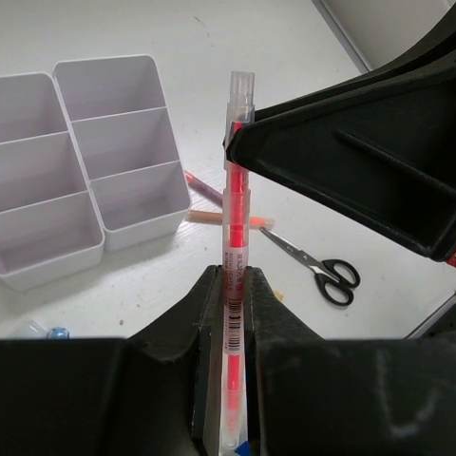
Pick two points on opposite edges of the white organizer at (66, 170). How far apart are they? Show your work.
Physical size ~ 18.4 cm
Edges: (40, 73), (90, 266)
Size in pixels = sqrt((90 - 40)**2 + (266 - 73)**2) = 199 px
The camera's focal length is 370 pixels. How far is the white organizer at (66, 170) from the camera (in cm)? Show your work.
Distance from the camera = focal length * physical size / size in pixels = 370 * 18.4 / 199 = 34.2 cm
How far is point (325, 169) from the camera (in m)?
0.127
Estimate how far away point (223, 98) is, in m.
0.549
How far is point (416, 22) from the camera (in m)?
0.638
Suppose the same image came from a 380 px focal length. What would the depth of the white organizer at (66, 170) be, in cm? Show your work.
Distance from the camera = focal length * physical size / size in pixels = 380 * 18.4 / 199 = 35.1 cm
